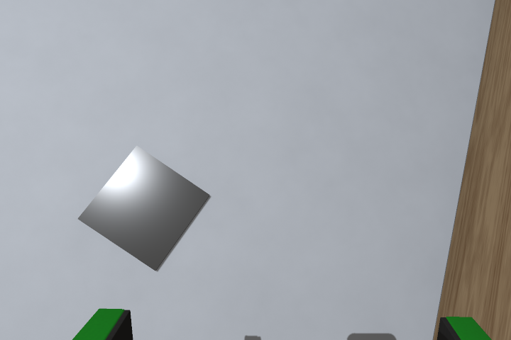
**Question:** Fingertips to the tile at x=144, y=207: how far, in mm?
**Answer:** 233 mm

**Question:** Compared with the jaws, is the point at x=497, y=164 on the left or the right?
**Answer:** right

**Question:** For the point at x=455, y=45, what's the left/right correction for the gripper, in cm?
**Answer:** right 20.0 cm

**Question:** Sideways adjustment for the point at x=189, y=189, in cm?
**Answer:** left 8.5 cm

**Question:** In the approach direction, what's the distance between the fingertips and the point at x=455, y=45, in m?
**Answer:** 0.333 m

